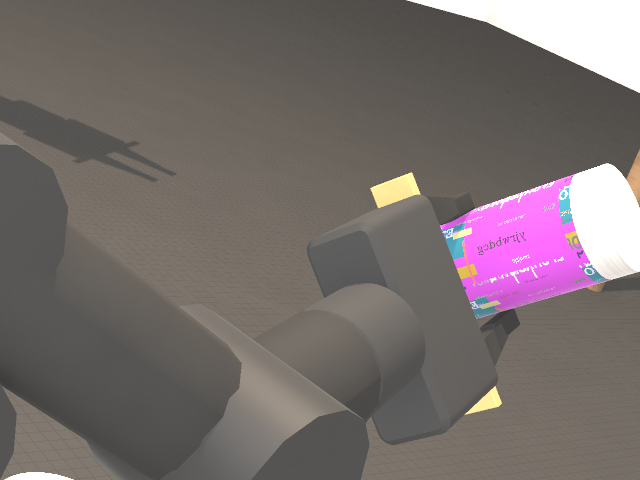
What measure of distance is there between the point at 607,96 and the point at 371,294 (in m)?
3.216

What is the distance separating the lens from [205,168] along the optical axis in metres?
1.375

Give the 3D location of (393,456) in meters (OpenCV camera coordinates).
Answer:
(0.053, 0.156, 0.859)

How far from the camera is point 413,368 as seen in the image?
19.48 inches

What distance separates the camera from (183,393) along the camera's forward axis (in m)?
0.375

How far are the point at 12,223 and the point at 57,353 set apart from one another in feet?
0.148

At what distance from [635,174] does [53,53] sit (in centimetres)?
79.2

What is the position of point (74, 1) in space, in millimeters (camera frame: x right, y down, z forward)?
(-419, -407, 2040)

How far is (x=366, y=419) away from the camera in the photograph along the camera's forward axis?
1.538 ft

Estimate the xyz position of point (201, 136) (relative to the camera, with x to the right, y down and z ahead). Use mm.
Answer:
(-149, -130, 1502)

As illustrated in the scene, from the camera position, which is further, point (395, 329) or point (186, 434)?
point (395, 329)

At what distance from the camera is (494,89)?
284.7 cm

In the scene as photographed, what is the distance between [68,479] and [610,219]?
310 millimetres

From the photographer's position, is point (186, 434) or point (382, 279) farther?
point (382, 279)

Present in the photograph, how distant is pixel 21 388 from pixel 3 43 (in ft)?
4.310

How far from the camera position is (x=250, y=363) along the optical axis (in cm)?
40.2

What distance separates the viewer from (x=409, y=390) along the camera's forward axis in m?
0.514

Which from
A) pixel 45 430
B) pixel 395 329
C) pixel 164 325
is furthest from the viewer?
pixel 45 430

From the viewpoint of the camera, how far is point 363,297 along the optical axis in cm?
49.1

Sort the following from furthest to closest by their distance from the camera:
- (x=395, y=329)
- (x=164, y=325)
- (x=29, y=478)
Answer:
(x=29, y=478)
(x=395, y=329)
(x=164, y=325)

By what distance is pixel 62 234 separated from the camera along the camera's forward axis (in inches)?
13.43

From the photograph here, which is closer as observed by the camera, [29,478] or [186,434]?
[186,434]

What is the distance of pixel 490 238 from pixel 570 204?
4.5 cm
